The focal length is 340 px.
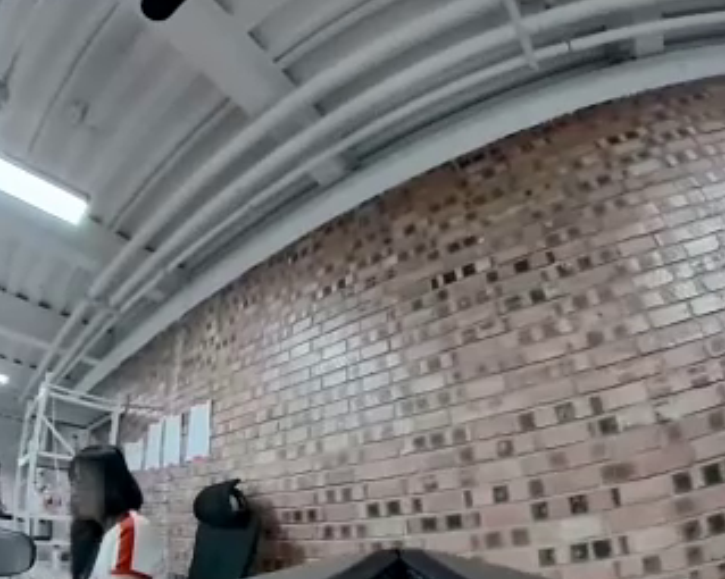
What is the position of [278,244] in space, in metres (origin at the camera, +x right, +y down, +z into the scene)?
(-0.419, -0.233, 1.770)

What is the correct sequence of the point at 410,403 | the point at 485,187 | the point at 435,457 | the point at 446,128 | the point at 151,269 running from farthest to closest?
1. the point at 151,269
2. the point at 446,128
3. the point at 485,187
4. the point at 410,403
5. the point at 435,457

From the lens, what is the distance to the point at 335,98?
1639mm

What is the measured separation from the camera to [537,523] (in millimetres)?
601

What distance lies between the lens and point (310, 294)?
1.450 m

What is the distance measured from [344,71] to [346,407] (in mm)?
1192

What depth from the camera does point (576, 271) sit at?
86.2cm

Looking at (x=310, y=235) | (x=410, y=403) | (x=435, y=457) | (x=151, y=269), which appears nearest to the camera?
(x=435, y=457)

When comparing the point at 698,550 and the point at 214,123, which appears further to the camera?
the point at 214,123

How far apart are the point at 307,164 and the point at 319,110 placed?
0.369 metres

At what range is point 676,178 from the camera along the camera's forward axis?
81.3 centimetres

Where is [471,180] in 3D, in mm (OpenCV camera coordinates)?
(389, -413, 1250)

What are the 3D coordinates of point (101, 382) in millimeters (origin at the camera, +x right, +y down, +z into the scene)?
(-2432, 713, 2755)

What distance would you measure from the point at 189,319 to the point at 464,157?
1.729m

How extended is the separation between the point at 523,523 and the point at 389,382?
562mm

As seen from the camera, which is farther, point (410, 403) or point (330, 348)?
point (330, 348)

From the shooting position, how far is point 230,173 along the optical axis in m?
1.873

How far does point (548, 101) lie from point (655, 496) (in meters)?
1.427

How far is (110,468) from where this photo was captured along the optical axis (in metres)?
0.854

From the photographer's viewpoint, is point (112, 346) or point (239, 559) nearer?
point (239, 559)

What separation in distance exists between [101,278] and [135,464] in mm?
1186

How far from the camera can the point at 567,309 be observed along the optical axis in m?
0.824

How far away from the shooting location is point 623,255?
2.637 feet
